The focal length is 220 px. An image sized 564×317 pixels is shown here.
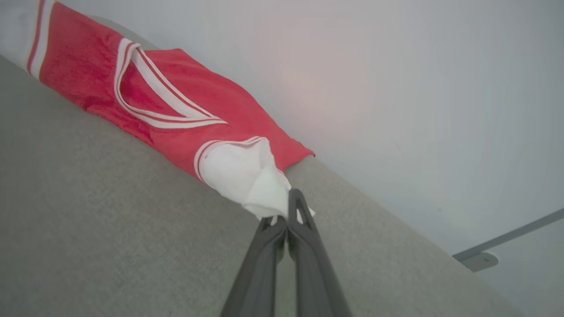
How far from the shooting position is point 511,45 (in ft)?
0.777

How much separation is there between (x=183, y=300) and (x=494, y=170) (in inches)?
17.52

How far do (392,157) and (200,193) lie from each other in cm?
33.4

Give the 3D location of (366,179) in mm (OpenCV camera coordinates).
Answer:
(178, 45, 452)

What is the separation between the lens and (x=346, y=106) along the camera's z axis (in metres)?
0.388

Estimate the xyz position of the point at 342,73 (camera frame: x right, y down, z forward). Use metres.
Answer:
(0.102, -0.141, 0.360)

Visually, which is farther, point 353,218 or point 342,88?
point 342,88

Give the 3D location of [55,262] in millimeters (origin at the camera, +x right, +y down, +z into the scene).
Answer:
(-191, 89, 172)

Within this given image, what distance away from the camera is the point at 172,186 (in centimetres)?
24.4

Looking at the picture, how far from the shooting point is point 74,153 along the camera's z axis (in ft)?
0.773

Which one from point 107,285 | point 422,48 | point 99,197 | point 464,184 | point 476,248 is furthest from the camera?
point 476,248

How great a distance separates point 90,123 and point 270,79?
0.997 ft

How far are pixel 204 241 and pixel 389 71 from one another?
0.338 meters

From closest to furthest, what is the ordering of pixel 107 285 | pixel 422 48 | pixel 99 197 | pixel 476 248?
1. pixel 107 285
2. pixel 99 197
3. pixel 422 48
4. pixel 476 248

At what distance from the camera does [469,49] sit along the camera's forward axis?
26.0cm

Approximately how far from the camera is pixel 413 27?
0.277 metres

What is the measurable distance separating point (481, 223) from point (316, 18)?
1.522 ft

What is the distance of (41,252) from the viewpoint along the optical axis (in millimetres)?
173

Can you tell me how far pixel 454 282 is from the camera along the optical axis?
0.279 meters

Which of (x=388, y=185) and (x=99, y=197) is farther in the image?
(x=388, y=185)

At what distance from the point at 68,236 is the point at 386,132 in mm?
435

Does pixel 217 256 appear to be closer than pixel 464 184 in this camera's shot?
Yes

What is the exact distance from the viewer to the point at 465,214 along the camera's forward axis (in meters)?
0.386
